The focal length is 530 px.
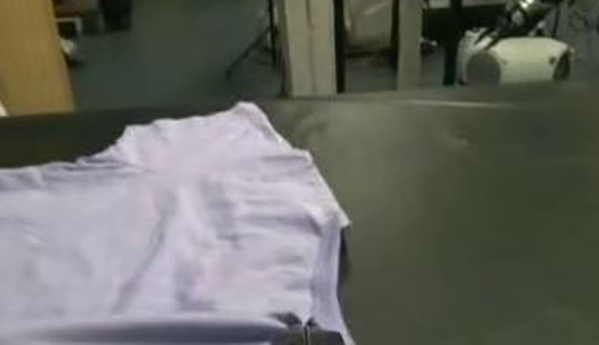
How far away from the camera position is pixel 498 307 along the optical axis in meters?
0.30

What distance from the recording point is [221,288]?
1.045ft

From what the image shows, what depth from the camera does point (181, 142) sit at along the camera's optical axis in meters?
0.53

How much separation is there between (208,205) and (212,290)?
0.11 m

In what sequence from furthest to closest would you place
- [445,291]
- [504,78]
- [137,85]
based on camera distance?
1. [137,85]
2. [504,78]
3. [445,291]

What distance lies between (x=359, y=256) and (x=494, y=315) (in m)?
0.09

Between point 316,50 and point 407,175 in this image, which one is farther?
point 316,50

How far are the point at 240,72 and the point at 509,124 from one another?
309.8 centimetres

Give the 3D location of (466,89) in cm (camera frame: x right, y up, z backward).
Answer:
(19.1, 9.3, -61.6)

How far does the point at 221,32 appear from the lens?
455.0cm

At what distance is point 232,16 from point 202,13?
1.243 ft

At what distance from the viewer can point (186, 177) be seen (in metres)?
0.46

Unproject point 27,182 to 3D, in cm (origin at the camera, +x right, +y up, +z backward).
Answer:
(-24.7, -0.9, -46.4)

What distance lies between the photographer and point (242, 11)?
5225 millimetres

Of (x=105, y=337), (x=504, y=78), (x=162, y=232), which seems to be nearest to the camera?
(x=105, y=337)

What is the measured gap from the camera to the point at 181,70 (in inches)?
142.98

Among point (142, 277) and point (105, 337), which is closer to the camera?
point (105, 337)

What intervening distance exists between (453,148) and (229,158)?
0.680ft

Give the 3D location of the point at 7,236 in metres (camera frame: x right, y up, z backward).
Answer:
(-0.229, -0.050, -0.395)

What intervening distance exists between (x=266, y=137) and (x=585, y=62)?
3127 millimetres

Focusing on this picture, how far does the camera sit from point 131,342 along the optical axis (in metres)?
0.27

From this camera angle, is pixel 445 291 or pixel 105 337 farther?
pixel 445 291

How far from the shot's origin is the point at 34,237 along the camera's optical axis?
1.283 ft
